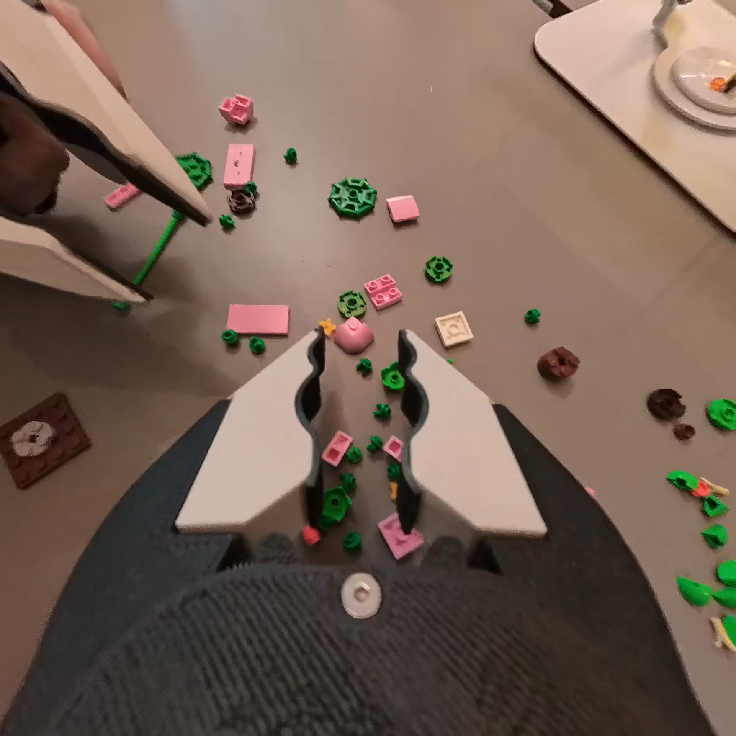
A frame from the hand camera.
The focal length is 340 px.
Camera-wise, the point at (497, 590) or the point at (300, 561), which is closer?
A. the point at (497, 590)
B. the point at (300, 561)
=> A.
How far from the camera would you say the point at (455, 221) is?
A. 206 mm
B. 68 mm
C. 99 mm
D. 143 mm
=> A.
camera-to-point at (39, 375) minus camera-to-point at (26, 613)?
A. 27 mm
B. 86 mm
C. 49 mm
=> A.
Camera distance of the point at (89, 192)?
A. 371 mm
B. 200 mm
=> B.
Kindly provide the distance between the point at (490, 366) and the point at (497, 590).
A. 239 mm
B. 142 mm
=> B.
What's the depth of the point at (490, 366) in this frame?
A. 365 mm
B. 181 mm
=> B.
How distant is the point at (455, 221) from the point at (300, 561)?
A. 202 mm
B. 367 mm
C. 112 mm
=> A.
